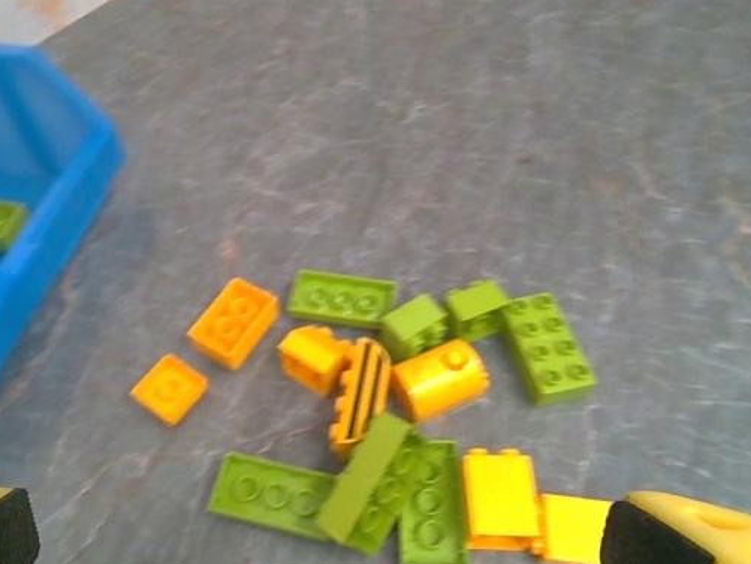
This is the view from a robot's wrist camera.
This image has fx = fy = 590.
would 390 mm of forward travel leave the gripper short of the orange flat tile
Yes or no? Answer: No.
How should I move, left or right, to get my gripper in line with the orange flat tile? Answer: Left.
